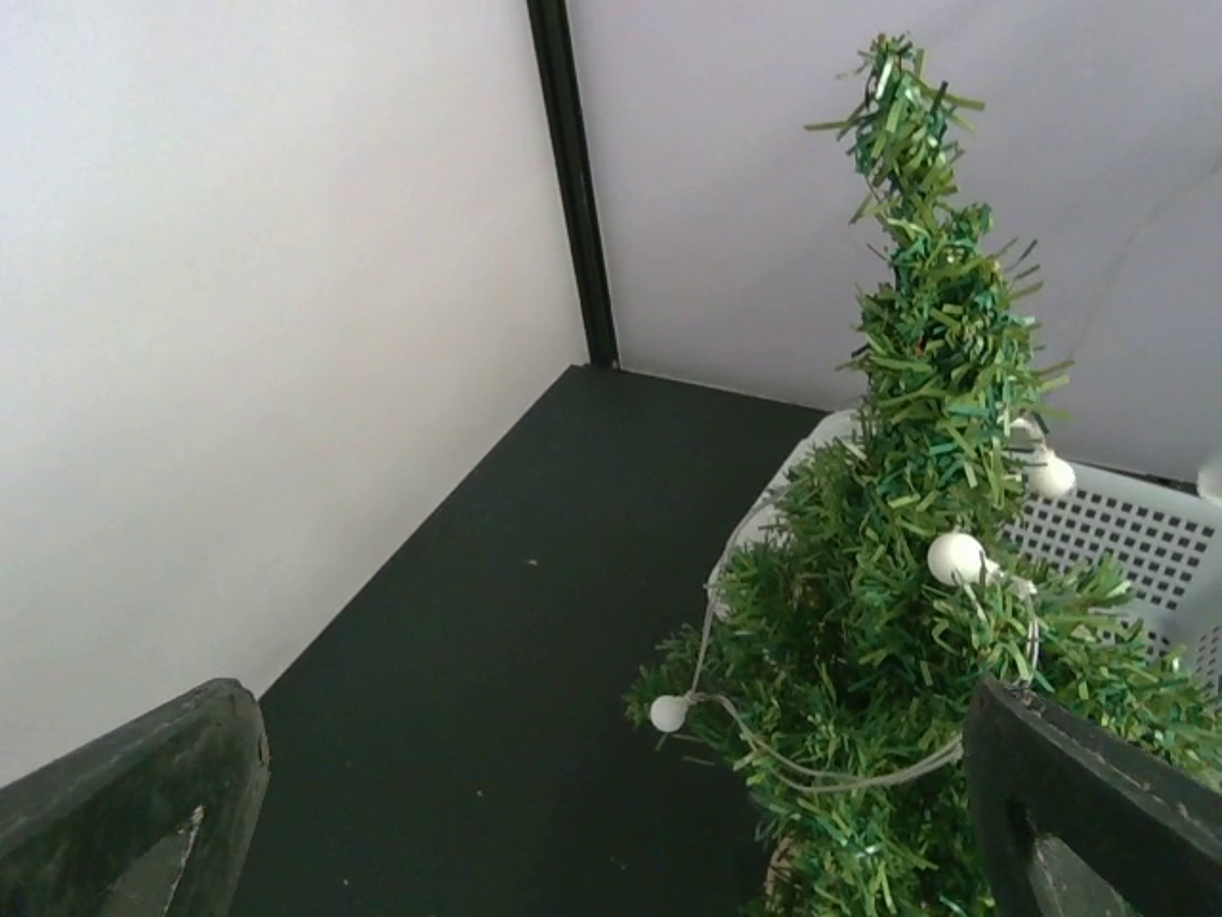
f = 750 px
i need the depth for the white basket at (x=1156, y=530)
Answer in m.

0.566 m

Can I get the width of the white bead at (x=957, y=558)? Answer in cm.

1.5 cm

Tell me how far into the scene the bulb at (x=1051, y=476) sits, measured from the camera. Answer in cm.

20.3 cm

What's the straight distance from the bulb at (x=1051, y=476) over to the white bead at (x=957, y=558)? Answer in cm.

3.3 cm

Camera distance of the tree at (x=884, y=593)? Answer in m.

0.221 m

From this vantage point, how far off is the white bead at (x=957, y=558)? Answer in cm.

20.9 cm

